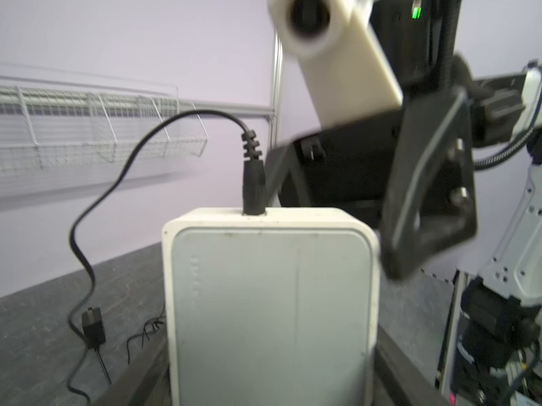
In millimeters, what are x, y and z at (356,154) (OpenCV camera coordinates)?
(51, -27, 137)

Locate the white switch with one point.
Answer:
(270, 298)

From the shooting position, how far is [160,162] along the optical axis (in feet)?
2.266

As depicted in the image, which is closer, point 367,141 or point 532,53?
point 367,141

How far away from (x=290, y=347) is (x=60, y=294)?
25.13 inches

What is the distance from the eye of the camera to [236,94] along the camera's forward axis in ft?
2.685

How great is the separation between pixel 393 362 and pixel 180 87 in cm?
74.8

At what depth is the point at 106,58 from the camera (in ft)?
1.678

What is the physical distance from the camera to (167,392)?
0.249 feet

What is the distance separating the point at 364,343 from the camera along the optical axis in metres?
0.075

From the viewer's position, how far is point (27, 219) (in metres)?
0.493

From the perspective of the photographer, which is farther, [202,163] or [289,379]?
[202,163]

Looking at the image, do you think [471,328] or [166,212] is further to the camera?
[166,212]

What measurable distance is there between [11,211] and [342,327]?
70.0 cm

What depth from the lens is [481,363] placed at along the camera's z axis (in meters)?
0.405

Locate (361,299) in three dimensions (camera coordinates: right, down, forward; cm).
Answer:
(2.9, 2.9, 7.4)

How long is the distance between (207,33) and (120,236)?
2.024 feet

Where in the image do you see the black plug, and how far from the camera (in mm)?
(254, 186), 78 mm

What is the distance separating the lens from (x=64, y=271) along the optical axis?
550 millimetres
